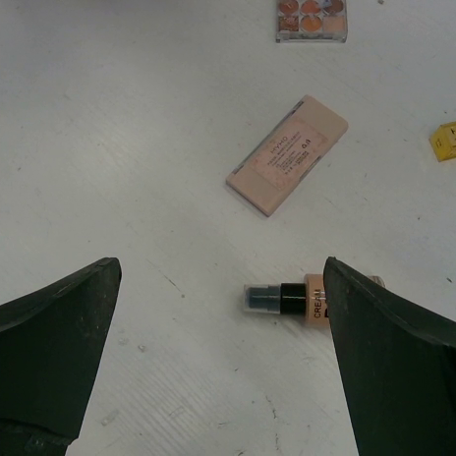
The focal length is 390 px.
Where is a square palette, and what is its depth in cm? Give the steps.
Location: (310, 9)
Endpoints: (277, 13), (346, 13)
Size in the image = 346 - 277 = 69 px
True size ≈ 6.4 cm
Depth = focal length * true size / size in the image = 390 * 6.4 / 69 = 36.2 cm
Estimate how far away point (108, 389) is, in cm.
27.8
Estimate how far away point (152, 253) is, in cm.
30.6
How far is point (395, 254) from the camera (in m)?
0.296
